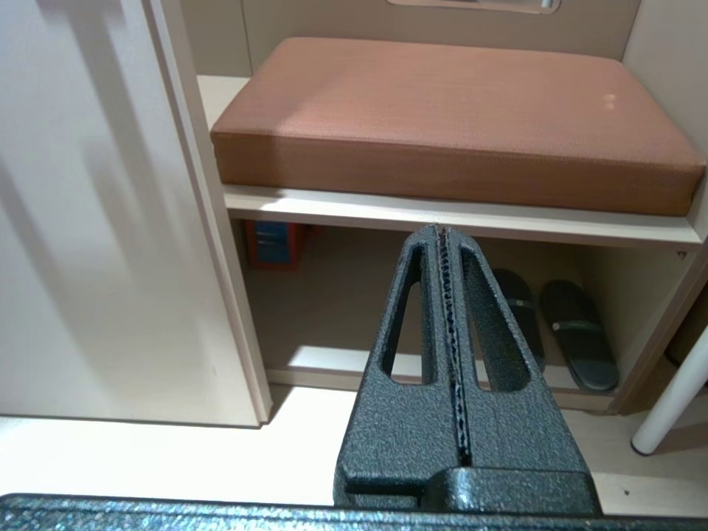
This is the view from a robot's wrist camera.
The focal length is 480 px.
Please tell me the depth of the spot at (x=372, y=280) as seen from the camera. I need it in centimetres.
110.2
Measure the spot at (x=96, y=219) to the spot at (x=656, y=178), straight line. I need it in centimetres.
73.9
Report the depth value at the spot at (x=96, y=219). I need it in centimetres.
62.0
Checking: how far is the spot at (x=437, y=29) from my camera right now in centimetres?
97.4
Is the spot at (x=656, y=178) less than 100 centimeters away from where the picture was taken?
Yes.
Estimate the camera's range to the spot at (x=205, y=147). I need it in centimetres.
57.4
